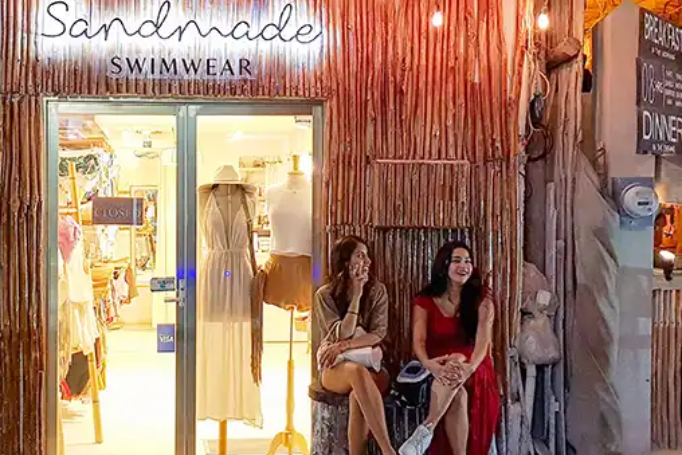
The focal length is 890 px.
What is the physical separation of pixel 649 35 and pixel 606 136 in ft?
2.29

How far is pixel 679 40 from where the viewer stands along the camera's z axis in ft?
20.6

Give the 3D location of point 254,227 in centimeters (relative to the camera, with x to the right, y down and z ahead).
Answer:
(-57, 0, 588)

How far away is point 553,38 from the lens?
612cm

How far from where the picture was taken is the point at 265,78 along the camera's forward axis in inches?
224

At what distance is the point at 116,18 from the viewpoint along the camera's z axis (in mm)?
5575

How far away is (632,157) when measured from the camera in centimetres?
594

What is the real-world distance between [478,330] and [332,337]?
2.88 ft

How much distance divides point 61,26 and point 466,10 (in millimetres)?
2583

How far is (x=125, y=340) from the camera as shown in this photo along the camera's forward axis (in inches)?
251

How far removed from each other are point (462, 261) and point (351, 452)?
1.33m

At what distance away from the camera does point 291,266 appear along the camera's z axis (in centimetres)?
593

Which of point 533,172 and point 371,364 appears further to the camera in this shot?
point 533,172

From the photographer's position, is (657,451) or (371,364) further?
(657,451)

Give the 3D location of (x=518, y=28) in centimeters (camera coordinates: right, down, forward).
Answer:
(116, -129, 595)

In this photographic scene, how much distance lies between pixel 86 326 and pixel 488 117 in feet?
10.1

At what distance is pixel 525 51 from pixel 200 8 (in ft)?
6.91

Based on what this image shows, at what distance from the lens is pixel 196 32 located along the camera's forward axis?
5629 millimetres

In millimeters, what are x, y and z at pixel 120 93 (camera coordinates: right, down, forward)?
(-1377, -836, 5547)

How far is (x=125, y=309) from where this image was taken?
6327 mm
